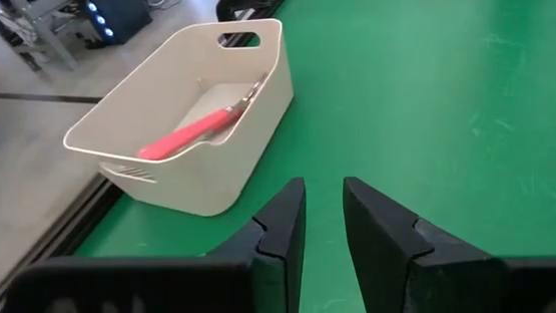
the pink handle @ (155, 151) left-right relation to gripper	left
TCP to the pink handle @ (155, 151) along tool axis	112 mm
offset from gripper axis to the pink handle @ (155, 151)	left 107 mm and down 32 mm
